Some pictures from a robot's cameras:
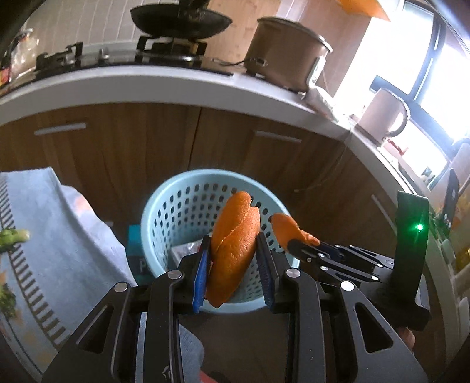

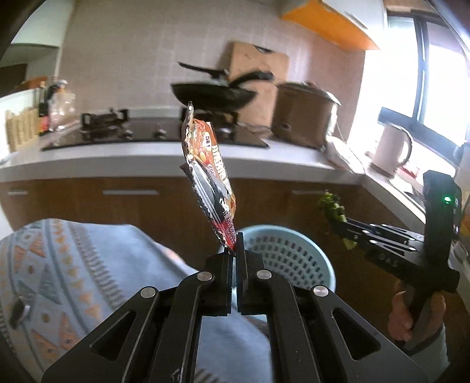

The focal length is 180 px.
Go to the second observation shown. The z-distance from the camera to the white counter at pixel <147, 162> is 34.3 cm.
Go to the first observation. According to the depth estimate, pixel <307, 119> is 38.0 cm from the camera.
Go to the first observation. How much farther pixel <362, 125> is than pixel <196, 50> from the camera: 14.4 cm.
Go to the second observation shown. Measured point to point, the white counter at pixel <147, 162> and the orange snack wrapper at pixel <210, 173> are 30.4 cm apart.
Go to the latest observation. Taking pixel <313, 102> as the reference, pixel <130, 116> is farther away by 18.1 cm.
